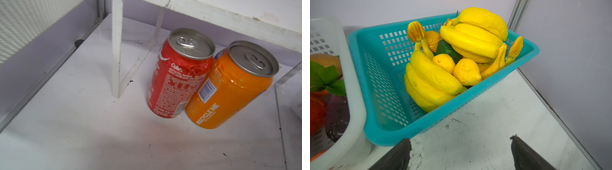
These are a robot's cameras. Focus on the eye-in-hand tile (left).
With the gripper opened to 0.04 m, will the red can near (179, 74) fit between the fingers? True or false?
False
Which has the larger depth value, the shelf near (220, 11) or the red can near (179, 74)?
red can
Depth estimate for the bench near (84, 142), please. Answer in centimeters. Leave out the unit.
21.2
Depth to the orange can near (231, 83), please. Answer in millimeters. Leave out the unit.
161
